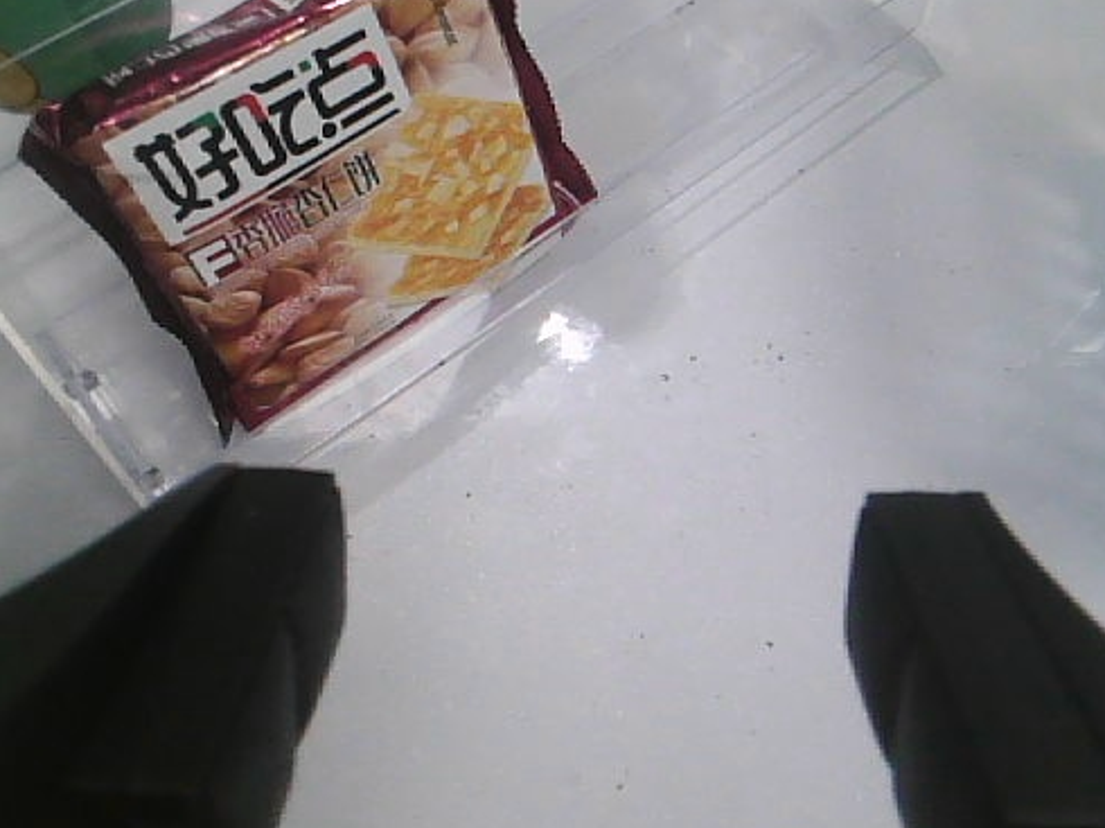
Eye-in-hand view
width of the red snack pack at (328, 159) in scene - 13.5 cm
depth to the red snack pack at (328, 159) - 31.7 cm
